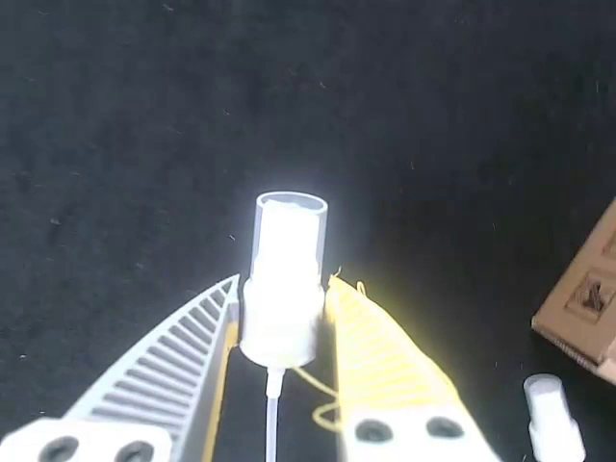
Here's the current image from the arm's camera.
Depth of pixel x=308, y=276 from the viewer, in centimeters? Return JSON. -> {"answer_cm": 11.6}
